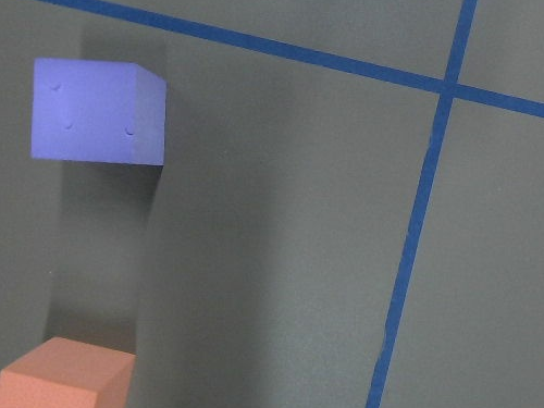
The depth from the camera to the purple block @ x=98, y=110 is 30.0 cm.
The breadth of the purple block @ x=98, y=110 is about 8.1 cm.
